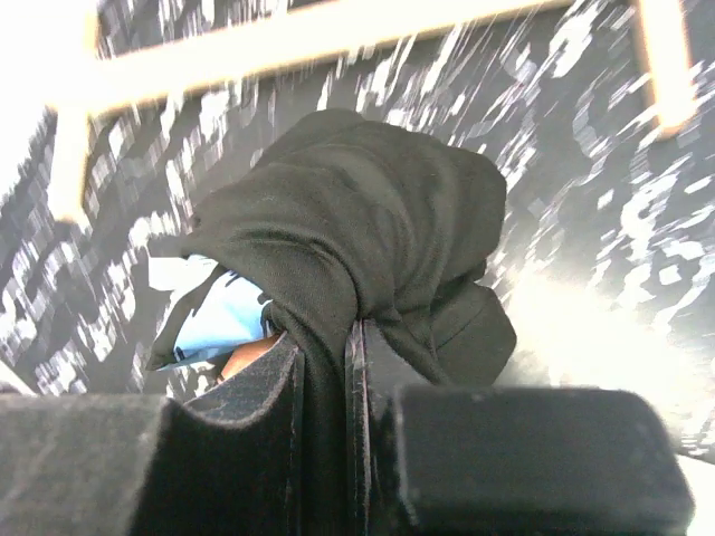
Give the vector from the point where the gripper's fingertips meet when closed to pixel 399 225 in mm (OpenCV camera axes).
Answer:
(22, -33, 4)

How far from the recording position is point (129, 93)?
48.7cm

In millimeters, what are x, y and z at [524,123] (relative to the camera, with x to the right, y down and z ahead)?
(134, -120, 353)

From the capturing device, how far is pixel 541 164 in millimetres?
343

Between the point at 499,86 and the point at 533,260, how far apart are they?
0.150 meters

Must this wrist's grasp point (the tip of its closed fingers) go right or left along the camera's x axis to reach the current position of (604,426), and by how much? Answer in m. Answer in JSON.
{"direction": "right", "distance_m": 0.026}

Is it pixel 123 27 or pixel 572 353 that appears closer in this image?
pixel 572 353

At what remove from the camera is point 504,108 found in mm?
360

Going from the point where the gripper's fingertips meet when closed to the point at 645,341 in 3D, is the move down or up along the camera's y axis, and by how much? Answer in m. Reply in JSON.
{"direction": "down", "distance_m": 0.031}

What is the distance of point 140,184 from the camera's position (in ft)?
1.552

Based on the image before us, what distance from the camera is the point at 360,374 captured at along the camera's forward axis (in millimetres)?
93

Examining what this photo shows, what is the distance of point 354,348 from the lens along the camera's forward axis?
0.363ft

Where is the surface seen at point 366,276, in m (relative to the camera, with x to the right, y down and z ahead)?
(0.003, 0.001, 0.133)

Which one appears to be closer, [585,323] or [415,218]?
[415,218]

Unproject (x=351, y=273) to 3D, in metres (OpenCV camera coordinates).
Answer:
(-0.002, 0.000, 0.131)

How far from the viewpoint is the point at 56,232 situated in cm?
50.3

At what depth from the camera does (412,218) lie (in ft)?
0.527

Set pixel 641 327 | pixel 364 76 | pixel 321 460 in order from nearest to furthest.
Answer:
1. pixel 321 460
2. pixel 641 327
3. pixel 364 76

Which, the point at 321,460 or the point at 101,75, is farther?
the point at 101,75

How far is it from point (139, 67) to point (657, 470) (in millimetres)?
537

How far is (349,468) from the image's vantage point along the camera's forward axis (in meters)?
0.100

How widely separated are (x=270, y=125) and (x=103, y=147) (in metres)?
0.219

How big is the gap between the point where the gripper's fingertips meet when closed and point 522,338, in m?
0.222

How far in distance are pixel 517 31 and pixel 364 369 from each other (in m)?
0.376

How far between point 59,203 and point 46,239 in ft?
0.167

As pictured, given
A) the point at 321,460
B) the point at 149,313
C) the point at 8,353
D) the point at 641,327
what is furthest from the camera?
the point at 8,353

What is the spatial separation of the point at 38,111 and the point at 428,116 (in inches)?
19.71
